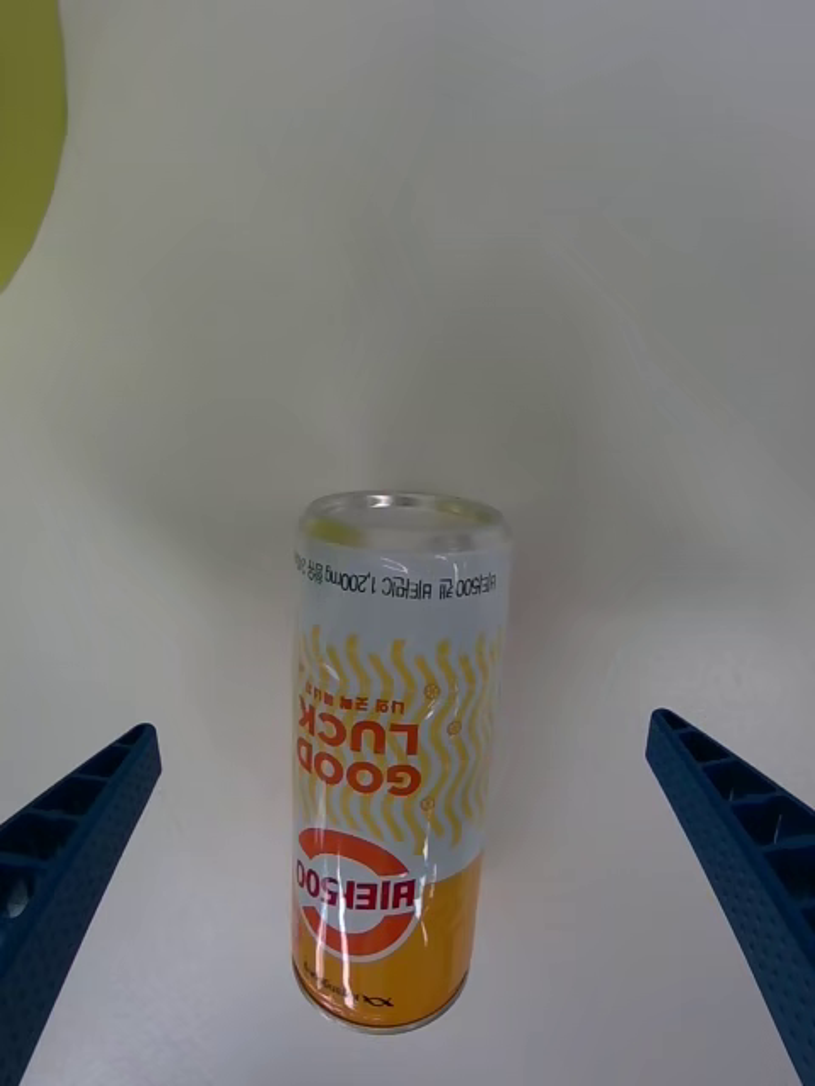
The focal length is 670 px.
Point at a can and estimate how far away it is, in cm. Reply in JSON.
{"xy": [387, 798], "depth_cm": 15.2}
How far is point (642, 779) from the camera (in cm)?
18.9
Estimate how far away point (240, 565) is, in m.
0.204
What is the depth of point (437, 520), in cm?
17.9
